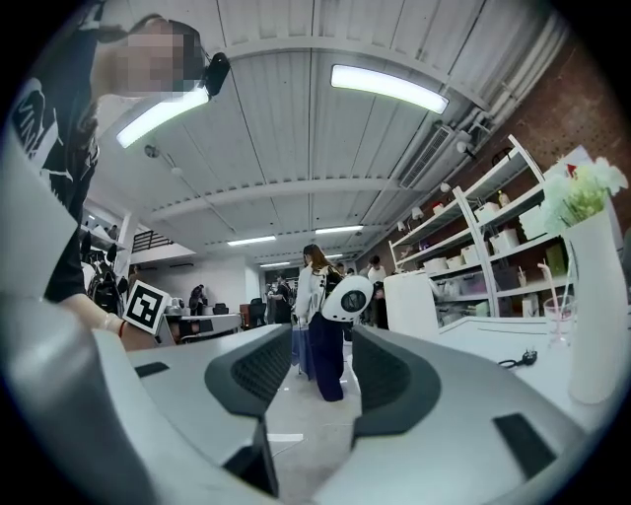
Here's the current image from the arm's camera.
Work out how far the spot at pixel (375, 187) is from the camera's viewpoint. Use feet.
=> About 8.2 ft
Work out how far the spot at pixel (425, 248) is from the camera's viewpoint. Use feet.
=> About 7.8 ft
Work out how far the spot at pixel (351, 167) is from the camera's viewpoint. Use feet.
=> About 7.3 ft
Work out how far the spot at pixel (438, 285) is from the camera's viewpoint. Use feet.
=> About 6.3 ft
